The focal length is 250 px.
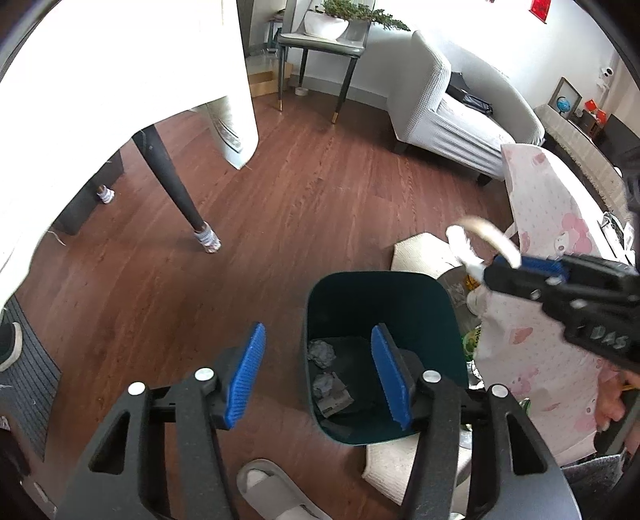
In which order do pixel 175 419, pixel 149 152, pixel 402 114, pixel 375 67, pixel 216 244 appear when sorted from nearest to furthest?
pixel 175 419, pixel 149 152, pixel 216 244, pixel 402 114, pixel 375 67

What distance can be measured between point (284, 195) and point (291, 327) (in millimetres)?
434

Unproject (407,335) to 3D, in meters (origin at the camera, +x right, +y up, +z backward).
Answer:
(0.173, -0.136, -0.441)

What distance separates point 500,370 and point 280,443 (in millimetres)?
444

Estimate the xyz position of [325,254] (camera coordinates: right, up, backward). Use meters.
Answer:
(0.020, 0.029, -0.684)

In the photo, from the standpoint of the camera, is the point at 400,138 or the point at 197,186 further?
the point at 400,138

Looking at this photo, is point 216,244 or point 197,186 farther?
point 197,186

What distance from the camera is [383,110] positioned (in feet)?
4.431

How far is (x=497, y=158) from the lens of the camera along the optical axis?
864 millimetres

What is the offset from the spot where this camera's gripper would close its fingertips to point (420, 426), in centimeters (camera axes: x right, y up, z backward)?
(3.3, -1.6, 7.0)

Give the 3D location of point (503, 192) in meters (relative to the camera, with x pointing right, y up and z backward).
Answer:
(1.153, 0.452, -1.163)

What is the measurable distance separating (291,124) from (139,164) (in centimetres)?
72.1

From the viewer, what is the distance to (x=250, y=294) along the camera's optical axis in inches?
23.01

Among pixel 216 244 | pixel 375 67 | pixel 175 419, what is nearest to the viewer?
pixel 175 419

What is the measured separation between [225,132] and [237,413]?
1.280 ft

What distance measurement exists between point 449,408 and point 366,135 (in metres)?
1.260

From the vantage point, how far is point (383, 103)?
1.332m

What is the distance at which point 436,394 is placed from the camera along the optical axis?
65 millimetres

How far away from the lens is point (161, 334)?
1.601ft

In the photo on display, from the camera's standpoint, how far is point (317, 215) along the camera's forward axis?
75.1 centimetres

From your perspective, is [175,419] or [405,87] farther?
[405,87]

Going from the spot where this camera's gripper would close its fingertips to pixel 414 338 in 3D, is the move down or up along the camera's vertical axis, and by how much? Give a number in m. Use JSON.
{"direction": "down", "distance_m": 0.103}

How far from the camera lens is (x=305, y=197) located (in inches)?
30.84

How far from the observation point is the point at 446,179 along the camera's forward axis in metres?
1.040

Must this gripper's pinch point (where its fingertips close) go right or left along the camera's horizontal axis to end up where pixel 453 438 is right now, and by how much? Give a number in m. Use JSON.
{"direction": "right", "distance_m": 0.036}

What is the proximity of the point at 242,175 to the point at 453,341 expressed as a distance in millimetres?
798

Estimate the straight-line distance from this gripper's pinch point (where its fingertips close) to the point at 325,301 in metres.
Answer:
0.252
